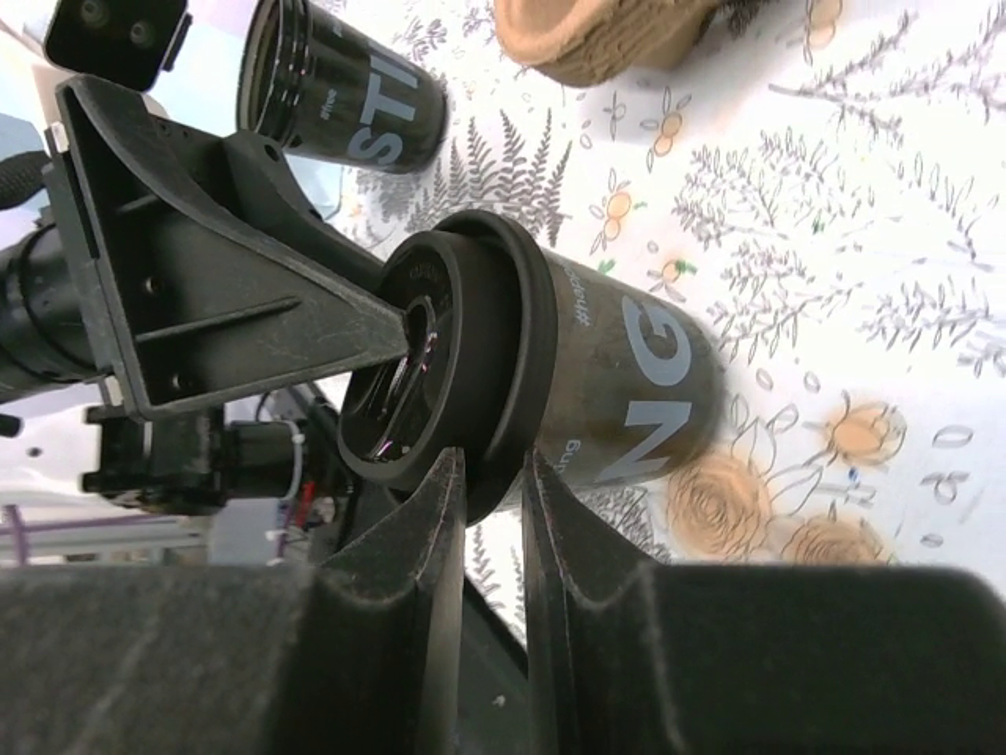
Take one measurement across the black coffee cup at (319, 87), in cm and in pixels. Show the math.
Real size ≈ 12.6 cm
Edges: (245, 51), (439, 145)
Apparent size = √((439 − 245)² + (145 − 51)²) = 216 px
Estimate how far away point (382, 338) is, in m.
0.176
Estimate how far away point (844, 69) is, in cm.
18.8
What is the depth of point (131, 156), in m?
0.175
